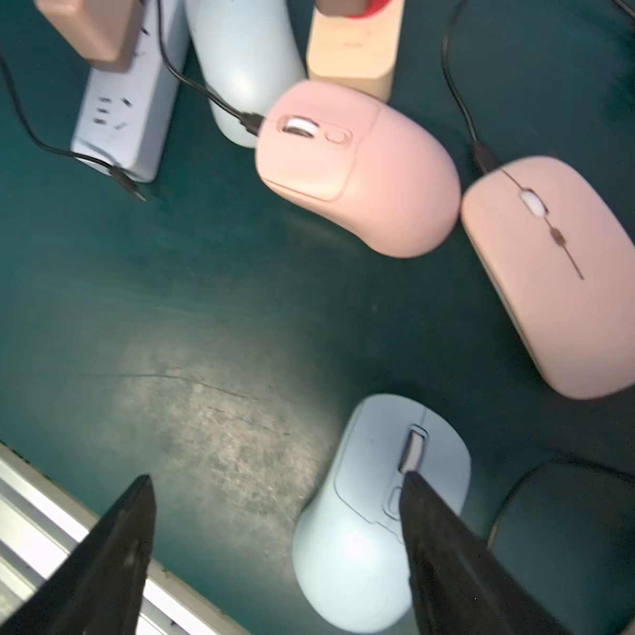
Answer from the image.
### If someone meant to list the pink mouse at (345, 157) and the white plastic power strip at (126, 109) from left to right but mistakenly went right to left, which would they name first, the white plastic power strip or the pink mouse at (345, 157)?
the pink mouse

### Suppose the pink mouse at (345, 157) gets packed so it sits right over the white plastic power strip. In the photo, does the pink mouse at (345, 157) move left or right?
left

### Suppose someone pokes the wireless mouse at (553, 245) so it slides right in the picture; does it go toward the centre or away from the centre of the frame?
away from the centre

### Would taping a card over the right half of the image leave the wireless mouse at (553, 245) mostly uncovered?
no

